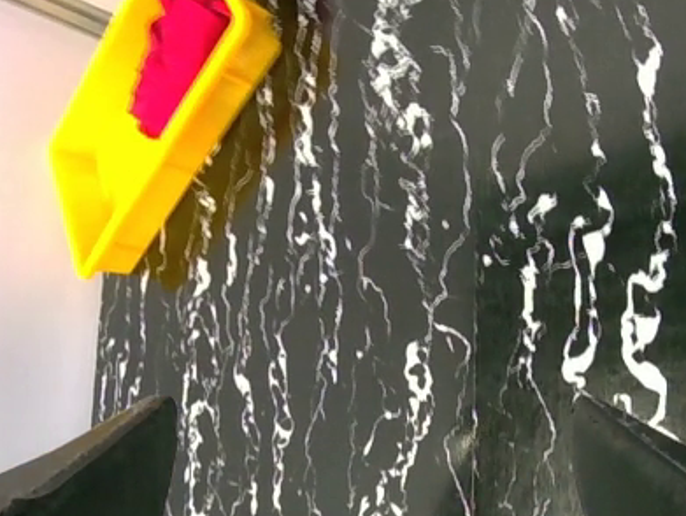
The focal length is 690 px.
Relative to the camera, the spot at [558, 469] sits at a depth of 16.1 inches.
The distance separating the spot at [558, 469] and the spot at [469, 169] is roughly 8.7 inches.
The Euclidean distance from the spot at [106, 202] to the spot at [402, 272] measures 20.9 inches.
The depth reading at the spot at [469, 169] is 19.9 inches.
